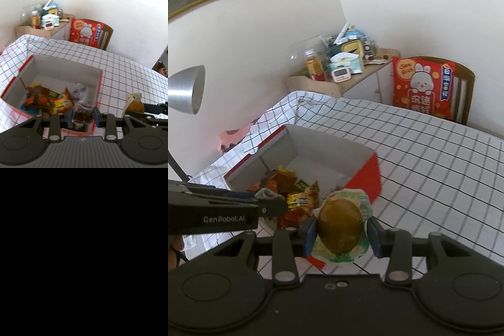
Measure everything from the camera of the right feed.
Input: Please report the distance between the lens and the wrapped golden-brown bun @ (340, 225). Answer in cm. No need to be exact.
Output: 13
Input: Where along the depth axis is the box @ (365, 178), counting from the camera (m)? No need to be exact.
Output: 0.31
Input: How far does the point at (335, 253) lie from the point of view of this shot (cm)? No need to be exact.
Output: 12
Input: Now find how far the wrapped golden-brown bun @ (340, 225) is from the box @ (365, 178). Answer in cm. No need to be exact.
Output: 19
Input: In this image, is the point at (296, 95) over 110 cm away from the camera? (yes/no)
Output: No.
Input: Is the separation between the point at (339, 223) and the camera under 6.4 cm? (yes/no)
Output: No.
